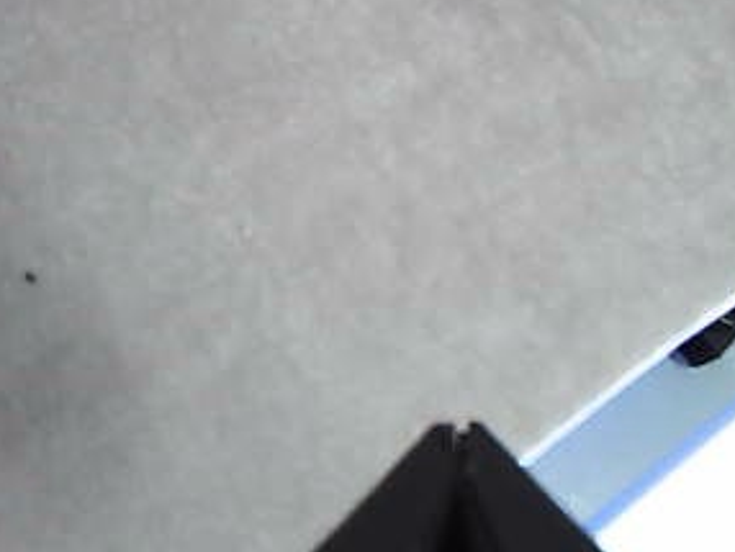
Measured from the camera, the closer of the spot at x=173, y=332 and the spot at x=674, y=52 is the spot at x=173, y=332.
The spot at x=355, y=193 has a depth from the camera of 33.8 cm.
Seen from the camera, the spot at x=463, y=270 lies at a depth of 34.3 cm.
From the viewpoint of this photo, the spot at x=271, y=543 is 30.1 cm away.
